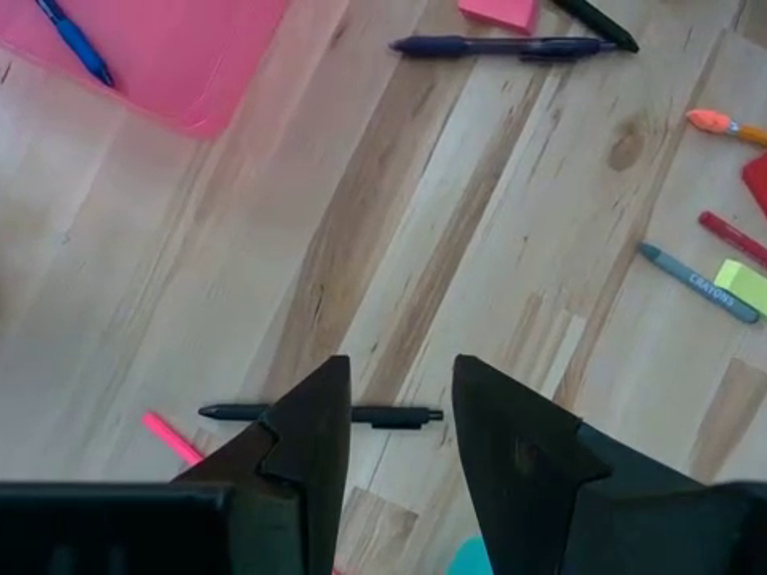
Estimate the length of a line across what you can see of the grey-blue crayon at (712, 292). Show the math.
Real size ~ 8.9 cm
Endpoints: (640, 246), (757, 321)
Size in pixels = sqrt((757 - 640)**2 + (321 - 246)**2) = 139 px
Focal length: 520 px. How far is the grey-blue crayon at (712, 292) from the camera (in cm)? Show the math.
Distance from the camera = focal length * real size / size in pixels = 520 * 8.9 / 139 = 33.3 cm
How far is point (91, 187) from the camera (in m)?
0.31
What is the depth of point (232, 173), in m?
0.32
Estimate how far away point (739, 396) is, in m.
0.33
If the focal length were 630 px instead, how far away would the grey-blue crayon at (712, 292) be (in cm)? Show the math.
Distance from the camera = focal length * real size / size in pixels = 630 * 8.9 / 139 = 40.3 cm
